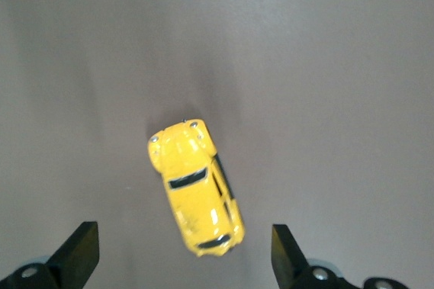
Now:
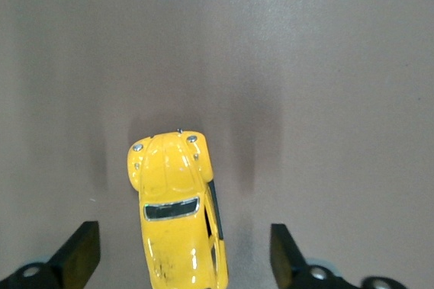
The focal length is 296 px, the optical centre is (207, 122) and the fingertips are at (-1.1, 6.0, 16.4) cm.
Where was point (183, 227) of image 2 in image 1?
[199, 190]
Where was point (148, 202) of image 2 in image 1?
[170, 178]
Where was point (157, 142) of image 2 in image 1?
[168, 132]
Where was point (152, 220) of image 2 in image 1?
[175, 189]
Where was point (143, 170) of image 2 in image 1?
[161, 155]
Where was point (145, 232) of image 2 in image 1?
[172, 200]
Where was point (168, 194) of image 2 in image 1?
[184, 169]
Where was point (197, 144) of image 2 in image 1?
[198, 128]
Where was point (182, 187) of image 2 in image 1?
[193, 162]
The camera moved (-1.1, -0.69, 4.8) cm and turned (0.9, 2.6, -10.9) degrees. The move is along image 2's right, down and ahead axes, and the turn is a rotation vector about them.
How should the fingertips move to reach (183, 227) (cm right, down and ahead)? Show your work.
Match in image 1: (199, 190)
Lens distortion: small
With the camera's turn undone = (199, 190) rotated by (-0.9, -2.6, 10.9) degrees = (172, 191)
Shift in y = 191 − 227 = -36 px
Pixels from centre = 191 − 122 = 69 px
Depth = (focal length × move down − pixels from centre × move ahead) ÷ shift = (296 × (-0.69) − 69 × 4.8) ÷ (-36) = (-204.24 − 331.2) ÷ (-36) = -535.44 ÷ (-36) = 14.9 cm
Right of the camera = (x − centre x) × depth ÷ focal length = (183 − 207) × 14.9 ÷ 296 = -1.2 cm
Down from the camera = (y − centre y) × depth ÷ focal length = (227 − 122) × 14.9 ÷ 296 = 5.3 cm
Offset = (right, down, depth) − fingertips = (-1.2, 5.3, 14.9) − (-1.1, 6.0, 16.4) = (-0.1, -0.7, -1.5) cm
Between the fingers? yes
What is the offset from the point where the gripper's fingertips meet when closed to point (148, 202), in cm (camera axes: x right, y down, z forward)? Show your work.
Match in image 1: (170, 178)
Lens distortion: small
With the camera's turn undone = (170, 178) rotated by (-0.9, -2.6, 10.9) degrees = (146, 174)
Shift in y = 174 − 202 = -28 px
Pixels from centre = 174 − 122 = 52 px
Depth = (focal length × move down − pixels from centre × move ahead) ÷ shift = (296 × (-0.69) − 52 × 4.8) ÷ (-28) = (-204.24 − 249.6) ÷ (-28) = -453.84 ÷ (-28) = 16.2 cm
Right of the camera = (x − centre x) × depth ÷ focal length = (148 − 207) × 16.2 ÷ 296 = -3.2 cm
Down from the camera = (y − centre y) × depth ÷ focal length = (202 − 122) × 16.2 ÷ 296 = 4.4 cm
Offset = (right, down, depth) − fingertips = (-3.2, 4.4, 16.2) − (-1.1, 6.0, 16.4) = (-2.1, -1.6, -0.2) cm
Between the fingers? maybe
